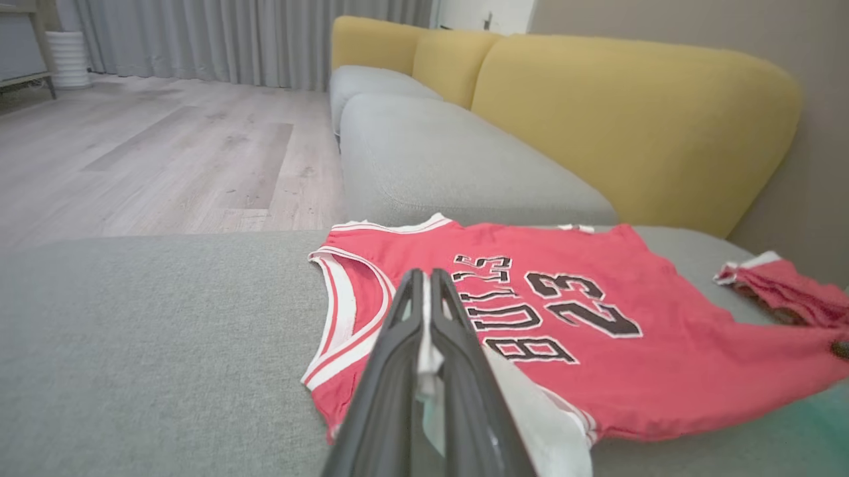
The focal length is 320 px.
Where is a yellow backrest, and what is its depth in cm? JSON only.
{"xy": [664, 120], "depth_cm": 66.9}
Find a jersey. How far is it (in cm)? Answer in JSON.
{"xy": [644, 360], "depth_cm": 25.4}
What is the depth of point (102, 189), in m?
1.089
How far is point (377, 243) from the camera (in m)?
0.362
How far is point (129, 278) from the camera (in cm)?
27.4
